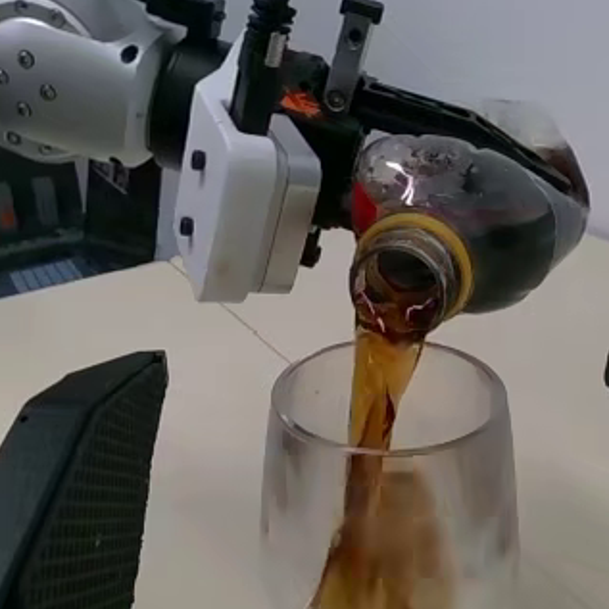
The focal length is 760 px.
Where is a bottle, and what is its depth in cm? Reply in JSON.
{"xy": [421, 200], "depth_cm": 17.2}
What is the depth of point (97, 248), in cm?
110.1
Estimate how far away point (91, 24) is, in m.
0.244
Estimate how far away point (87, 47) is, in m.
0.242
